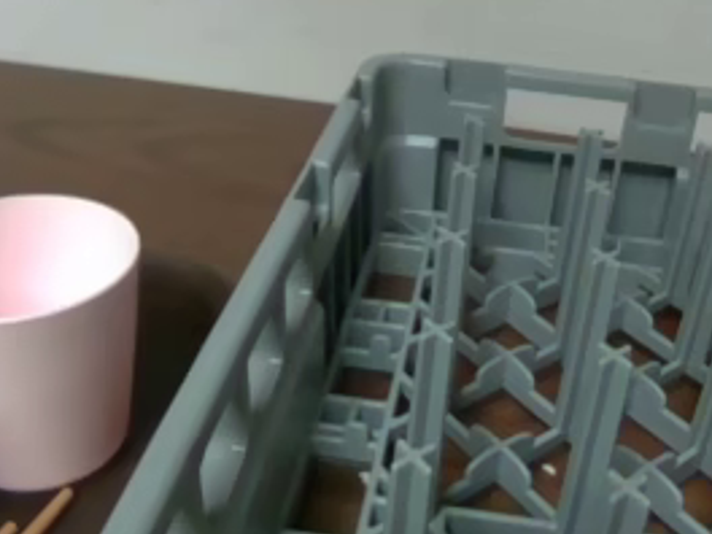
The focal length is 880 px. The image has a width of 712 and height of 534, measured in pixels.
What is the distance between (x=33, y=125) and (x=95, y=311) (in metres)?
0.343

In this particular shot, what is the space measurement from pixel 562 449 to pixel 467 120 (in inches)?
7.04

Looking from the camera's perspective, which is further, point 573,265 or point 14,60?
point 14,60

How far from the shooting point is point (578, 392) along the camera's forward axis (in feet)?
1.111

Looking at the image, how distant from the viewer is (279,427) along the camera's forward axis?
0.920 feet

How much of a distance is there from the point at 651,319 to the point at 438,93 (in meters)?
0.153

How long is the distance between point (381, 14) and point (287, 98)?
0.094 m

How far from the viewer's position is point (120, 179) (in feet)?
1.721

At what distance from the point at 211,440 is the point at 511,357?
0.169 metres

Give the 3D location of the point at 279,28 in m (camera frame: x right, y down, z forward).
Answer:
(-0.053, -0.169, 0.620)

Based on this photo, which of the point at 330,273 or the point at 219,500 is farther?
the point at 330,273

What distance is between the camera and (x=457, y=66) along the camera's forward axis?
0.431 meters

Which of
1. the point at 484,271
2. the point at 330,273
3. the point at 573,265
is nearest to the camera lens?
the point at 330,273

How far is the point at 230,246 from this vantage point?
0.466 metres

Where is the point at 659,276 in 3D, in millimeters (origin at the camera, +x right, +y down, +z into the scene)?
(158, 5, 442)

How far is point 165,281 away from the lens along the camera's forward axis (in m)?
0.431

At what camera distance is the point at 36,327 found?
0.269 m

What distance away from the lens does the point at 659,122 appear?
0.423 metres

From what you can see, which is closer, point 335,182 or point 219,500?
point 219,500

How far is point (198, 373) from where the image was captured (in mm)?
225

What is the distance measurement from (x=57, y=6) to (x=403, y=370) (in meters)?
0.445

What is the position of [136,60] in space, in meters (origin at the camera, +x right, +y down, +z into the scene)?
(-0.161, -0.154, 0.661)

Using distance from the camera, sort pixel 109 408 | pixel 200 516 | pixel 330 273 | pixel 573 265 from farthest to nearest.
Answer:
pixel 573 265
pixel 330 273
pixel 109 408
pixel 200 516
